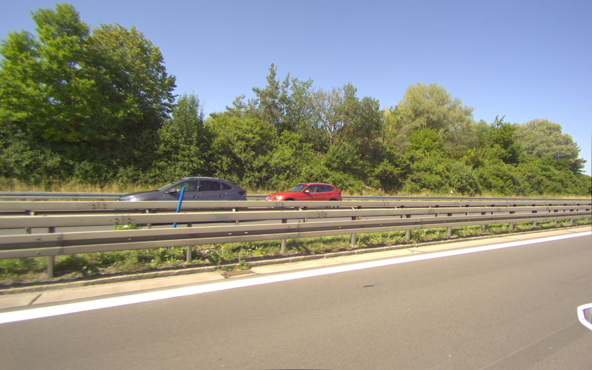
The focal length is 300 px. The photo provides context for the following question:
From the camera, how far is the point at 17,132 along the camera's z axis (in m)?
18.3

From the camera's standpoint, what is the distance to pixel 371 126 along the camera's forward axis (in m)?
33.4

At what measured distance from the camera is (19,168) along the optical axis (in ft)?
59.0

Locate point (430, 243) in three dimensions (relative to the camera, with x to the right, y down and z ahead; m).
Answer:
(3.76, 1.53, 8.63)

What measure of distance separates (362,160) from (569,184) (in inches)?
2368

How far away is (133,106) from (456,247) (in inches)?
871

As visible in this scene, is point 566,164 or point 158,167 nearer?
point 158,167

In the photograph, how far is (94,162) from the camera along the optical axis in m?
20.2

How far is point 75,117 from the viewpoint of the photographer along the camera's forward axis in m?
21.2

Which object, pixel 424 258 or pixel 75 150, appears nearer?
pixel 424 258

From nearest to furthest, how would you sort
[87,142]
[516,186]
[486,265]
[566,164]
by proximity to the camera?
[486,265] → [87,142] → [516,186] → [566,164]

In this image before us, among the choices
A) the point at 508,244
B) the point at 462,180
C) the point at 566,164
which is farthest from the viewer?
the point at 566,164

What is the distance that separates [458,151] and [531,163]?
810 inches

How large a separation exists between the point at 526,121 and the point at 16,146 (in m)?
93.3

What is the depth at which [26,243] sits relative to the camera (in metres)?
4.23

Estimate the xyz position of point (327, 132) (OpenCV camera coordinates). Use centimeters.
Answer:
(317, -574, 3327)

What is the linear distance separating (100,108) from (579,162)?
99.6m

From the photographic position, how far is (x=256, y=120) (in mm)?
29891

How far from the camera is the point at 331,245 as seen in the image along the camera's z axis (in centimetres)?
715

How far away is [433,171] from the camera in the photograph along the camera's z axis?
39.9m

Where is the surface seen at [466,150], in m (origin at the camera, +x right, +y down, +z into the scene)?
(26.21, -5.58, 47.15)

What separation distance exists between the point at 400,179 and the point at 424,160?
18.7 feet

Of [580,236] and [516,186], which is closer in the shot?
[580,236]
